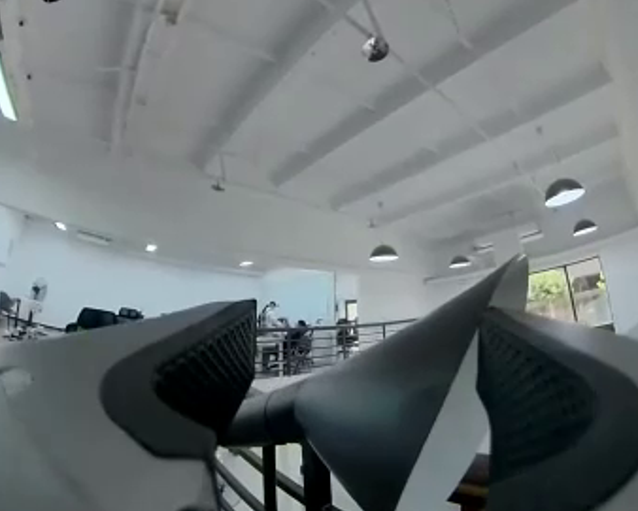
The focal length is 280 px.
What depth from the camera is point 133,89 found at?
8.951ft

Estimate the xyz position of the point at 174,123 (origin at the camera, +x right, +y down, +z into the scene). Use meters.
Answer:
(-2.204, -1.815, 3.770)

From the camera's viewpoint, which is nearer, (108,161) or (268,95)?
(268,95)

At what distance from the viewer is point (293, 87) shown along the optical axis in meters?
3.09

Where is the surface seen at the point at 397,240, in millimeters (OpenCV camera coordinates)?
(1764, -302, 6397)

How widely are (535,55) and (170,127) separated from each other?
5.10 m

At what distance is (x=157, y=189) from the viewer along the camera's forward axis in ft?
15.72

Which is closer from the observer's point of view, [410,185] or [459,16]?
[459,16]

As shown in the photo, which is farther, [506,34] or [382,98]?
[382,98]

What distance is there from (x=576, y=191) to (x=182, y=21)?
4685 millimetres

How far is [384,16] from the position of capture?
2063mm

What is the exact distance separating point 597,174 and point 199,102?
7058mm

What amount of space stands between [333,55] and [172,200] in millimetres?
3847

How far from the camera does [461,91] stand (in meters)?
2.91

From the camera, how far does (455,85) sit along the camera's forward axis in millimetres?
2825

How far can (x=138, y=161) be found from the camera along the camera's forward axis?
4499 millimetres

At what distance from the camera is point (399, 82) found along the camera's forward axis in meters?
2.94
